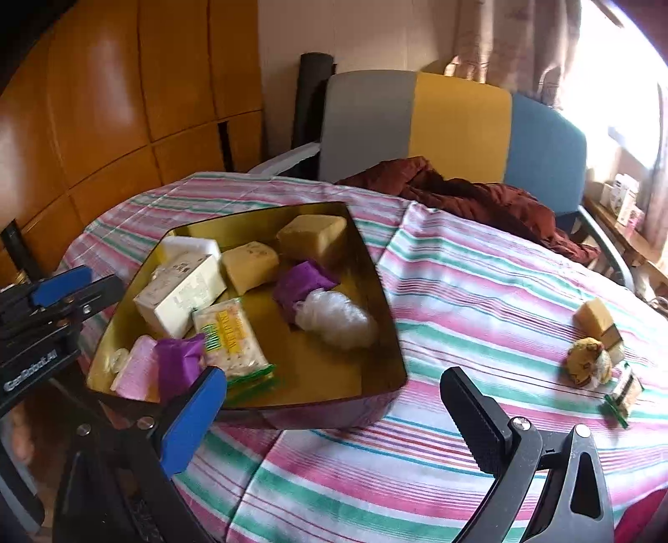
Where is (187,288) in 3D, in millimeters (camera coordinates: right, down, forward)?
(-148, -4, 232)

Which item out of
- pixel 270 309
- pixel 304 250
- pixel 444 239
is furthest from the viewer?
pixel 444 239

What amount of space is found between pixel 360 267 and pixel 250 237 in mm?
178

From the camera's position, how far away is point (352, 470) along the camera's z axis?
0.150 metres

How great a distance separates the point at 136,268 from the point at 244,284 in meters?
0.249

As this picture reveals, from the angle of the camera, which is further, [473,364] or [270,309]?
[270,309]

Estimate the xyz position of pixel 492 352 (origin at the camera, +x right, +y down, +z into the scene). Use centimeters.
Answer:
(16.2, 6.1, 21.9)

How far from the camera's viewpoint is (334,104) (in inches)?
33.49

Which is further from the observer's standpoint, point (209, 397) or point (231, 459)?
point (231, 459)

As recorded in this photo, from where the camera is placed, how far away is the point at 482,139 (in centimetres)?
68.4

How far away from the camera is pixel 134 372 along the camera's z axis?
0.549 ft

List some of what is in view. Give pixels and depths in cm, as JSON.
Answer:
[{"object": "gold tray", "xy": [388, 346], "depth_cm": 19.3}]

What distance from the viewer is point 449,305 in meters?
0.266

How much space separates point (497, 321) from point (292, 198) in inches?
16.36

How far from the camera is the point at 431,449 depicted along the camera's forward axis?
0.157m

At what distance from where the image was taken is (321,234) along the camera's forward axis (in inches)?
10.91

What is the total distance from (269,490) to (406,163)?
0.663m

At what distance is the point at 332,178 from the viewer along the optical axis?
101.7 centimetres
